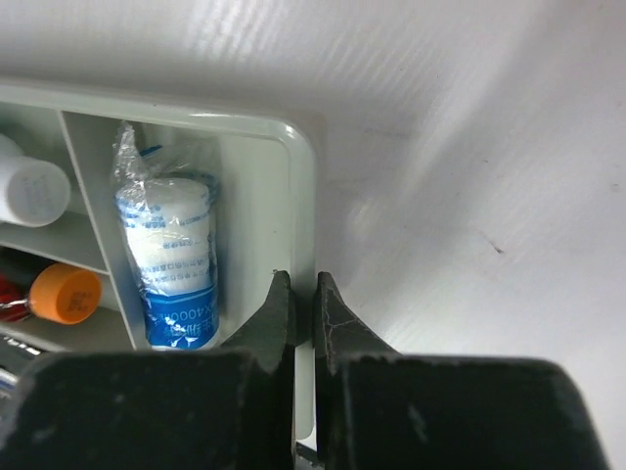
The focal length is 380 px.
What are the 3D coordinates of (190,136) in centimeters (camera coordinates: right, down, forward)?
(-5.1, -4.2, 15.9)

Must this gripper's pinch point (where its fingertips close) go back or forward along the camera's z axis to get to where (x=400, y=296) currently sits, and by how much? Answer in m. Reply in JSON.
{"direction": "forward", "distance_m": 0.051}

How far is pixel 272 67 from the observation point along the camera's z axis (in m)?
0.156

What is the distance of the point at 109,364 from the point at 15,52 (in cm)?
20.8

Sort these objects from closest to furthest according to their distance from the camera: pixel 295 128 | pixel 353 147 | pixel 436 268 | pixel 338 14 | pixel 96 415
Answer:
pixel 96 415 → pixel 295 128 → pixel 338 14 → pixel 353 147 → pixel 436 268

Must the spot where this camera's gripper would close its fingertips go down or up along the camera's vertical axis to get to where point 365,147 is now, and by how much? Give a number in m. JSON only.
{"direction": "up", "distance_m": 0.055}

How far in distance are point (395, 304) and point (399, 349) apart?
0.033 meters

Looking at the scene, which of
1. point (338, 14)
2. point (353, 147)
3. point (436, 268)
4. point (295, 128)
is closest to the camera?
point (295, 128)

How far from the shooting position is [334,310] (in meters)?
0.102

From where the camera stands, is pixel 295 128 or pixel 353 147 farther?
pixel 353 147

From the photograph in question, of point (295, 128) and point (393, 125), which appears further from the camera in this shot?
point (393, 125)

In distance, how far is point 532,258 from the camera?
0.577 ft

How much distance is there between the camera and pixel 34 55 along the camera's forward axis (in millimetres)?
173

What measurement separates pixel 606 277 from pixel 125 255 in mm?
219

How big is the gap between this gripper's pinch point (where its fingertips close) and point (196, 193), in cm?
5.6

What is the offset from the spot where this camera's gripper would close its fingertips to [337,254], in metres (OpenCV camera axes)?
(0.015, -0.008, 0.045)

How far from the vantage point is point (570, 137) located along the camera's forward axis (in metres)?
0.148

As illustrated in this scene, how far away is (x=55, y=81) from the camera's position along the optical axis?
16.0cm

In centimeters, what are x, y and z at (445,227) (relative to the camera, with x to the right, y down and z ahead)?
(6.1, -0.4, 17.7)

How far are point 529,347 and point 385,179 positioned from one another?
12.1 cm

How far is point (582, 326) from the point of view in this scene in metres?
0.188

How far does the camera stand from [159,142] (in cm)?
16.2

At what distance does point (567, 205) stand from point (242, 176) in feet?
0.454

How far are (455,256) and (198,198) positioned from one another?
12.1 cm

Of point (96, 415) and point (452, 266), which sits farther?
point (452, 266)

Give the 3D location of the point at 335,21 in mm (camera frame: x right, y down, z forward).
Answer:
(8, -82, 144)

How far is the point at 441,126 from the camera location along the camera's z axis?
0.509ft
